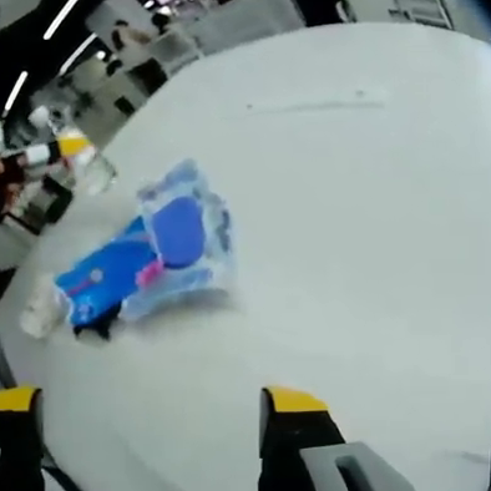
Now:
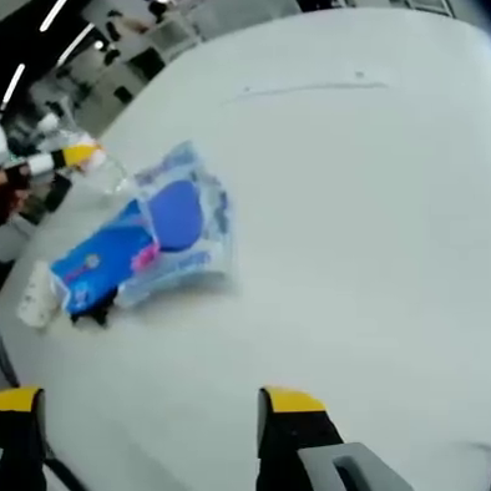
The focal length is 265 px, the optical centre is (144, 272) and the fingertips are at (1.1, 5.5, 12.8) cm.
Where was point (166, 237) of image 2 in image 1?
[170, 254]
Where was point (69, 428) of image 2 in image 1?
[70, 437]
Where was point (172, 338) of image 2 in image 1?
[175, 351]
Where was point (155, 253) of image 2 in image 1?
[158, 269]
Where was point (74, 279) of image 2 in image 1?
[77, 293]
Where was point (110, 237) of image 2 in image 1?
[114, 252]
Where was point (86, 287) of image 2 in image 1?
[90, 301]
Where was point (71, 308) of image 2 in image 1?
[75, 321]
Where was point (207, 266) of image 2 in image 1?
[210, 282]
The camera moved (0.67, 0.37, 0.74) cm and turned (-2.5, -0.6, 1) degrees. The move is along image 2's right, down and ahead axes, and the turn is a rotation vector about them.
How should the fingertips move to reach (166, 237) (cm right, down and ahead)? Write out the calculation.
In image 1: (170, 254)
Lens distortion: small
Without the rotation = (170, 254) rotated by (2.5, 0.6, -1) degrees = (172, 242)
Shift in x = 172 - 166 = 6 px, too small to triangulate
Estimated depth: about 26.5 cm
Right of the camera = (x - centre x) * depth / focal length = (166 - 144) * 26.5 / 265 = 2.2 cm
Down from the camera = (y - centre y) * depth / focal length = (237 - 272) * 26.5 / 265 = -3.5 cm
Offset = (right, down, depth) - fingertips = (2.2, -3.5, 26.5) - (1.1, 5.5, 12.8) = (1.1, -9.0, 13.7) cm
Between the fingers? no
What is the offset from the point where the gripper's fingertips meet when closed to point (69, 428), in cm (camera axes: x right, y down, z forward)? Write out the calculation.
In image 1: (70, 437)
Lens distortion: too large to triangulate
Estimated depth: about 24.4 cm
Right of the camera: about -8.3 cm
Down from the camera: about 17.0 cm
Offset = (right, down, depth) - fingertips = (-8.3, 17.0, 24.4) - (1.1, 5.5, 12.8) = (-9.4, 11.5, 11.6) cm
Between the fingers? no
